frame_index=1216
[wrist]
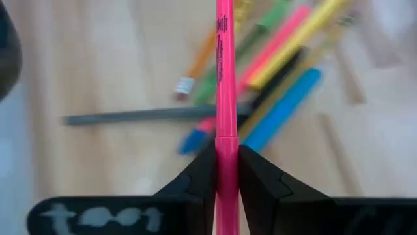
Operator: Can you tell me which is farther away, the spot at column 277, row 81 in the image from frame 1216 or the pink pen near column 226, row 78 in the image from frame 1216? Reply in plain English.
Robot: Farther: the spot at column 277, row 81 in the image from frame 1216
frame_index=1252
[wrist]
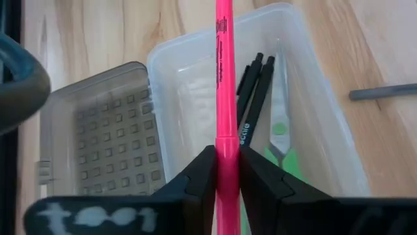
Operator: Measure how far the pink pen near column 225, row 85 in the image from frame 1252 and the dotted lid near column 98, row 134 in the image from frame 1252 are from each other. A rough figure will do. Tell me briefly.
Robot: Somewhere around 7 inches.
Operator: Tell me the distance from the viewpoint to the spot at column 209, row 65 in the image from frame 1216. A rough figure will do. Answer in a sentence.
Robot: I'd estimate 7 inches.
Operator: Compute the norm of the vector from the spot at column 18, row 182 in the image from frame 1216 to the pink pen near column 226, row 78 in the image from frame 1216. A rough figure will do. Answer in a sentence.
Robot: It's about 7 inches.
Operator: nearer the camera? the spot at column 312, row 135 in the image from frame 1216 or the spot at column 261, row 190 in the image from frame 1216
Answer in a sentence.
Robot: The closer one is the spot at column 261, row 190 in the image from frame 1216.
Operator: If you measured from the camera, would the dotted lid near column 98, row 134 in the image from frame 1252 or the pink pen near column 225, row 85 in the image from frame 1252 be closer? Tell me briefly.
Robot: The pink pen, by the look of it.
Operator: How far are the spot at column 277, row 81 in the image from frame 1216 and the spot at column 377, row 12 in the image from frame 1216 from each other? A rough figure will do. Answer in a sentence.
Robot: I'd say 5 inches.
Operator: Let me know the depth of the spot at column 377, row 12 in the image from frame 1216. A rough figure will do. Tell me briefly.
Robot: About 8 inches.
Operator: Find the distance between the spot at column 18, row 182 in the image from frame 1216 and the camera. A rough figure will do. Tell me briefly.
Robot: 6 inches from the camera.
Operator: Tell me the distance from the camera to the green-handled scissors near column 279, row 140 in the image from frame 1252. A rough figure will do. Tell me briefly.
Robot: Estimated at 7 inches.
